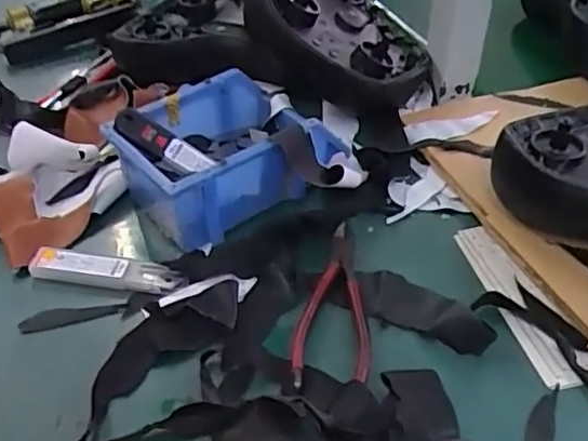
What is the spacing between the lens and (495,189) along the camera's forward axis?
514mm

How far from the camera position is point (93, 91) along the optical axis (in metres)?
0.667

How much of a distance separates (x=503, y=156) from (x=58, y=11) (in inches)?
23.33

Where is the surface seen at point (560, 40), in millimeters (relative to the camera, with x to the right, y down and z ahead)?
(293, -198, 690)

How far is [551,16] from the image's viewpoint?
0.717 metres

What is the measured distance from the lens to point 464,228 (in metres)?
0.514

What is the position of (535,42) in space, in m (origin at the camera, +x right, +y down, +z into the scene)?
(0.287, -0.211, 0.743)

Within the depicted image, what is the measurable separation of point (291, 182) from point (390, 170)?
9.1 cm

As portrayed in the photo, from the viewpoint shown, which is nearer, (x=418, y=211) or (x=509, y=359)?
(x=509, y=359)

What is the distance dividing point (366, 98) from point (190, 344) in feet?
0.975

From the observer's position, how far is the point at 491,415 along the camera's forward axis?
385 millimetres

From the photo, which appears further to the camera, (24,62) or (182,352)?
(24,62)

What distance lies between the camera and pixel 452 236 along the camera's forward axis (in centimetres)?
51.0

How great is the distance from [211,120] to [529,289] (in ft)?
1.006

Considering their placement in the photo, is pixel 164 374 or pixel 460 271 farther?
pixel 460 271

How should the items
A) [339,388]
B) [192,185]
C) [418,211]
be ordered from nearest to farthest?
[339,388], [192,185], [418,211]

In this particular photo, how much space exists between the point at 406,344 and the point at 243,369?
0.376 feet

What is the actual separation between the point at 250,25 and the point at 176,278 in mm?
283

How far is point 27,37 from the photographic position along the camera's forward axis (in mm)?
758

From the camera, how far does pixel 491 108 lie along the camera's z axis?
0.612m

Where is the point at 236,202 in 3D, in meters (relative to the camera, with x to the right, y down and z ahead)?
(-0.047, -0.015, 0.500)

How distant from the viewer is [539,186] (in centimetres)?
45.1

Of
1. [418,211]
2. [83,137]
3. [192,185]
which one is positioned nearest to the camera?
[192,185]
